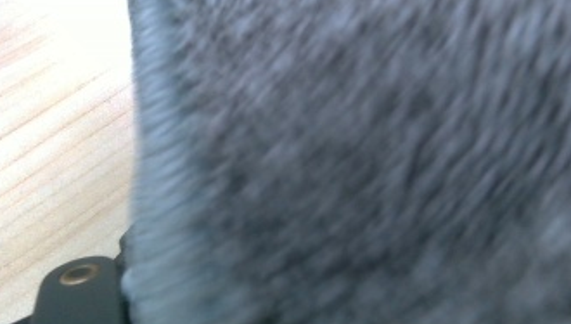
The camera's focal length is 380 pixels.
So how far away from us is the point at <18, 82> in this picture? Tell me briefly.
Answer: The range from the camera to the point at <18, 82> is 14 centimeters.
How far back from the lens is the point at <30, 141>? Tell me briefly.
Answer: The camera is separated from the point at <30, 141> by 13 centimeters.
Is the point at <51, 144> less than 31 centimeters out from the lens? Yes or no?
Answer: Yes
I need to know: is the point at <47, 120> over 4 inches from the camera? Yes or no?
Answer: Yes
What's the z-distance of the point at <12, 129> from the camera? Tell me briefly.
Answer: From the lens, the point at <12, 129> is about 13 centimeters away.
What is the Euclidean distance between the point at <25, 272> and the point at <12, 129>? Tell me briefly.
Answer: The real-world distance between the point at <25, 272> and the point at <12, 129> is approximately 5 centimeters.
